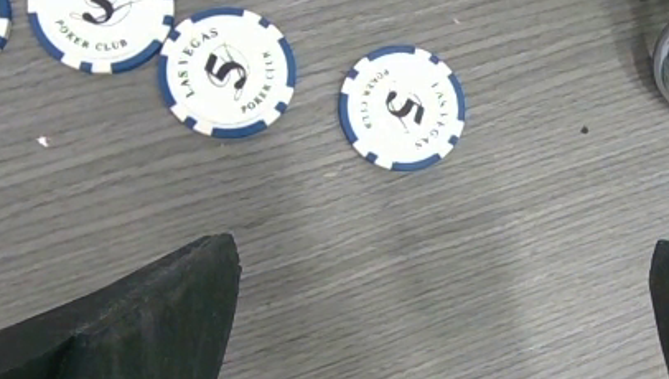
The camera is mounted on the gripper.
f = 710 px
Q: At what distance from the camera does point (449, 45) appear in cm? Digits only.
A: 22.9
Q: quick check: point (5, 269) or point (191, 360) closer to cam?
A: point (191, 360)
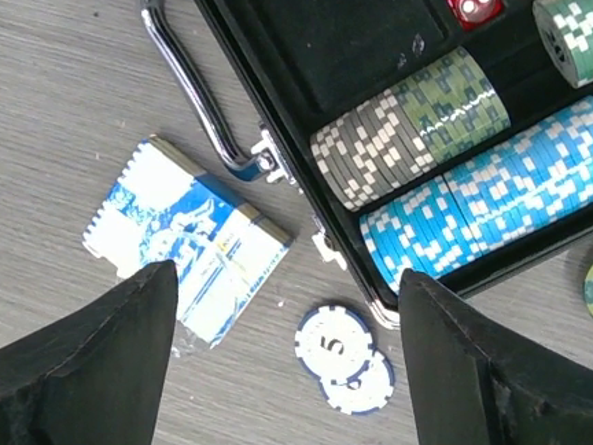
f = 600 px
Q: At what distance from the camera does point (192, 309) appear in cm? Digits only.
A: 29.8
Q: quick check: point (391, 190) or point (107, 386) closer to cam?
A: point (107, 386)
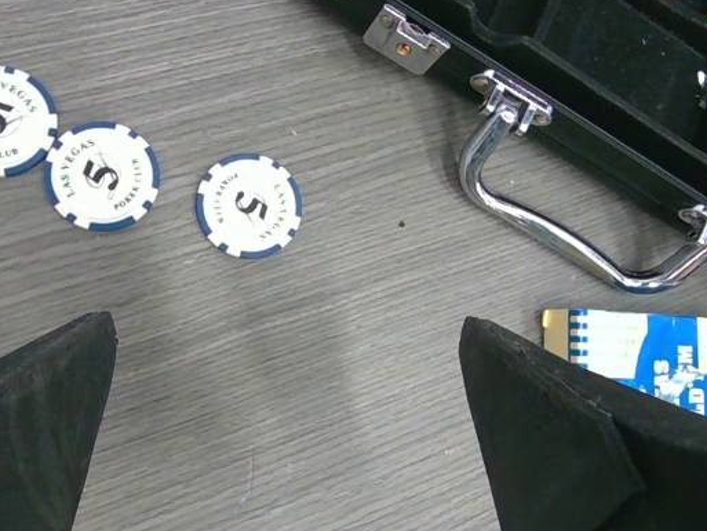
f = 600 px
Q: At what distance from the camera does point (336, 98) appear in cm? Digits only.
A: 24.1
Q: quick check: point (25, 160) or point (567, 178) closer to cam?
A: point (25, 160)
